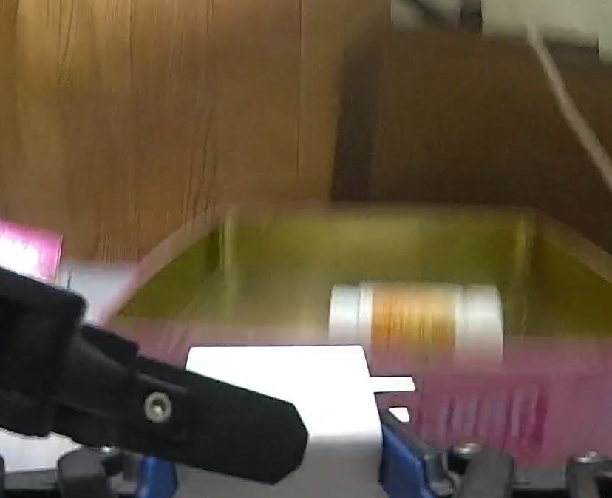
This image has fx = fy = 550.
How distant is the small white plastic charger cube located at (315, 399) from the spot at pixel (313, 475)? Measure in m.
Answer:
about 0.016 meters
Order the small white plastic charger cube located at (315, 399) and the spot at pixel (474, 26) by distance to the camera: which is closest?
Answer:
the small white plastic charger cube located at (315, 399)
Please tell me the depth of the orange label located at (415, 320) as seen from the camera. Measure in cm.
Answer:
about 31.3 centimeters
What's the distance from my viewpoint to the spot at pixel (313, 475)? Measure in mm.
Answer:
about 104 millimeters
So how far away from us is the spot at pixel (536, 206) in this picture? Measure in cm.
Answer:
about 52.7 centimeters
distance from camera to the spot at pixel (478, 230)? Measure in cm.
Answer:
about 49.5 centimeters
